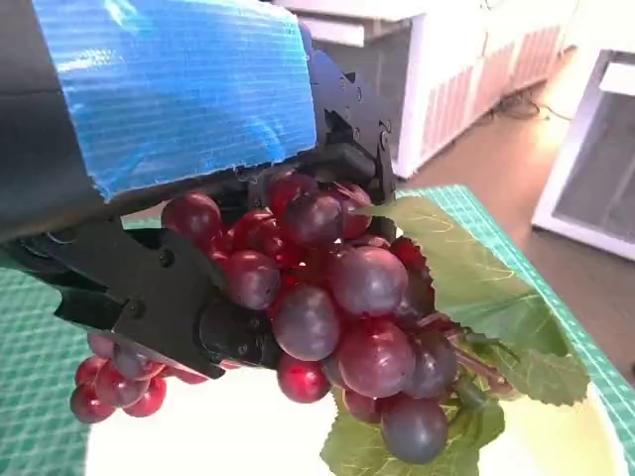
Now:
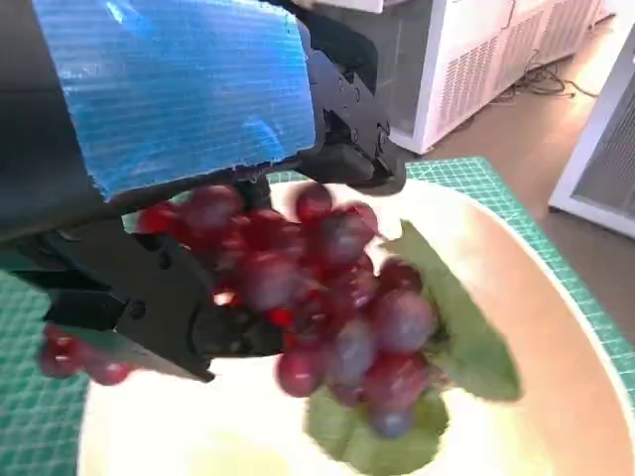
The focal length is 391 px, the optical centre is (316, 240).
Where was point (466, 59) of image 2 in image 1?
[446, 87]
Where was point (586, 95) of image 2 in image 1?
[561, 118]
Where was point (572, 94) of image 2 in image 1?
[548, 117]
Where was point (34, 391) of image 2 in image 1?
[31, 433]
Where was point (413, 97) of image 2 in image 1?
[396, 124]
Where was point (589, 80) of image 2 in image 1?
[562, 104]
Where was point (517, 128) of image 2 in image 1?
[497, 150]
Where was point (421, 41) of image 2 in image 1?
[401, 70]
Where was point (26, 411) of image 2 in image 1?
[23, 454]
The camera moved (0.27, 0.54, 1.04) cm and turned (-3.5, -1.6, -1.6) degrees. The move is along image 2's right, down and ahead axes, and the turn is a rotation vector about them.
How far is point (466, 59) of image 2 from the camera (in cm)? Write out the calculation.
Same point in image 1: (446, 87)
Lens distortion: small
Corrected for the turn = (446, 87) rotated by (3.5, 1.6, 1.6) degrees = (467, 61)
Parallax in y = 61 - 59 = 2 px, too small to triangulate
Estimated depth ~ 172.1 cm
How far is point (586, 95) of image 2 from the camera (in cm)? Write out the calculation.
Same point in image 1: (561, 118)
Lens distortion: small
Corrected for the turn = (561, 118) rotated by (3.5, 1.6, 1.6) degrees = (586, 96)
Parallax in y = 96 - 95 = 1 px, too small to triangulate
Estimated depth ~ 230.8 cm
